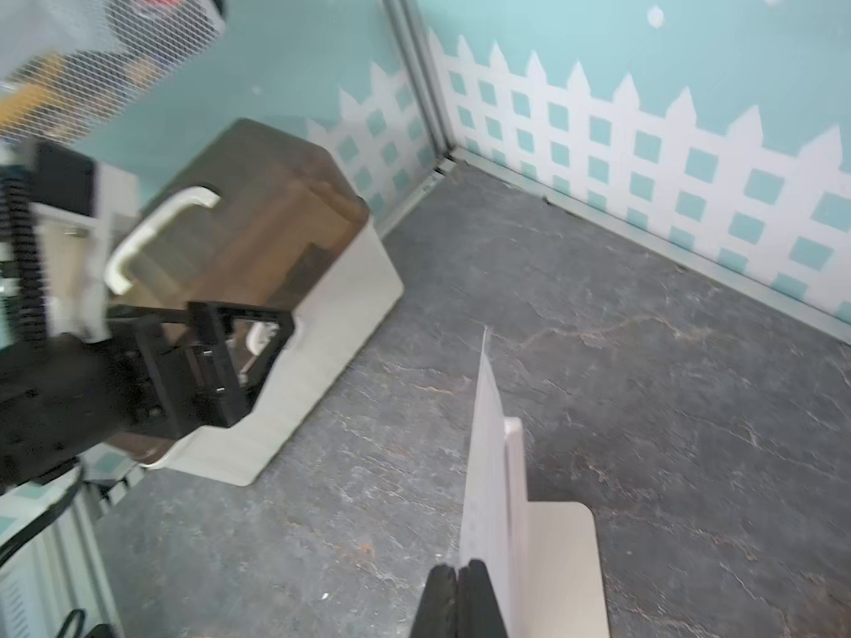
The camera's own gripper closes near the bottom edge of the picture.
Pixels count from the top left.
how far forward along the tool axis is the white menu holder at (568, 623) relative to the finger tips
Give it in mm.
167mm

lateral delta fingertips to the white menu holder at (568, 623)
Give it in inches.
3.7in right

